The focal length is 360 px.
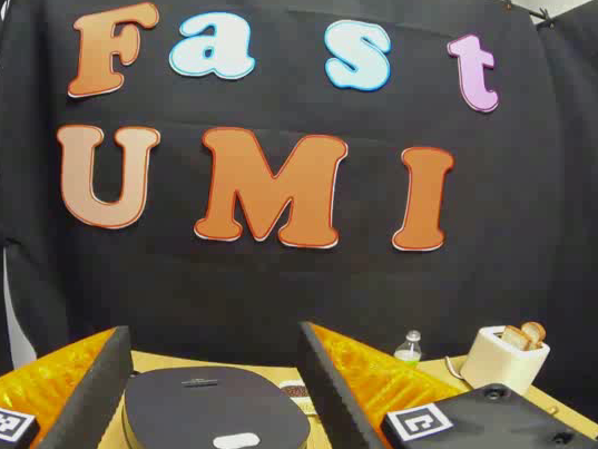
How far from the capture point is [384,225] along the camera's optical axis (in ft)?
3.086

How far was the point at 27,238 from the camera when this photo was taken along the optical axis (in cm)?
89.3

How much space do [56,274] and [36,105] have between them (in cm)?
64.9

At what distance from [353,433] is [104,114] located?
101.0cm

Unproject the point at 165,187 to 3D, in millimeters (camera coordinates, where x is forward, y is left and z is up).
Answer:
(868, 344, 105)

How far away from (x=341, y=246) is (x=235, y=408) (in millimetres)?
596

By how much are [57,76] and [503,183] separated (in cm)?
142.0

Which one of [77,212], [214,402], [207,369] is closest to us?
[214,402]

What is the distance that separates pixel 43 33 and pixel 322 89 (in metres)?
0.930

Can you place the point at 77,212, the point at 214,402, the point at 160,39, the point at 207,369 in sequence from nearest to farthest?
the point at 214,402, the point at 207,369, the point at 160,39, the point at 77,212

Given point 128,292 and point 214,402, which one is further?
point 128,292

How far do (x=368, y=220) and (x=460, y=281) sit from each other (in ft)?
1.248

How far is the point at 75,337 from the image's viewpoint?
3.342 ft

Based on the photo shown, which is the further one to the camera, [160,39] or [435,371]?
[435,371]

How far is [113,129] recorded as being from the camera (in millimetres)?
835

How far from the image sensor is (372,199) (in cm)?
92.8

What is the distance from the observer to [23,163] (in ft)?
2.763

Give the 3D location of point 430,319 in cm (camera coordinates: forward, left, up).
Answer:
(99.4, -40.8, -32.6)

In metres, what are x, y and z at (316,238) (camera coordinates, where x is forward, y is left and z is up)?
(0.921, -0.047, -0.043)

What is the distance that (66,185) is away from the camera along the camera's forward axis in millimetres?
866

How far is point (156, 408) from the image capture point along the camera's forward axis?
0.365 m

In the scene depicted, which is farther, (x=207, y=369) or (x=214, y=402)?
(x=207, y=369)

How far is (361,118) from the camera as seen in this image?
2.953ft
